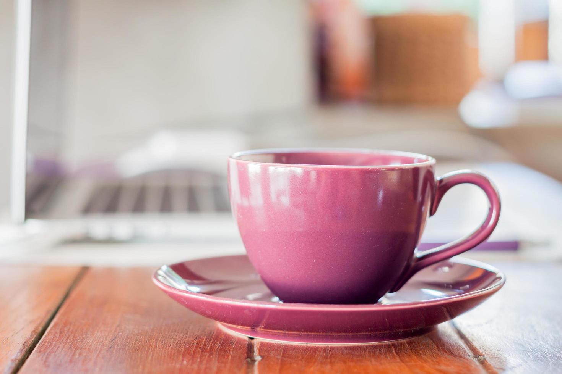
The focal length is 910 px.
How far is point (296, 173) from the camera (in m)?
0.364
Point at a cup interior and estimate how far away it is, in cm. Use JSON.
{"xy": [333, 157], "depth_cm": 43.2}
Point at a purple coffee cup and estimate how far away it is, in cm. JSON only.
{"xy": [343, 220], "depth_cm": 36.4}
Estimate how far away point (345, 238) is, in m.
0.367
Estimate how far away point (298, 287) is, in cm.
38.1
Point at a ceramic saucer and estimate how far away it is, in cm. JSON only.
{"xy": [327, 323], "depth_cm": 34.7}
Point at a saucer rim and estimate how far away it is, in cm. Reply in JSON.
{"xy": [340, 308], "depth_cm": 34.2}
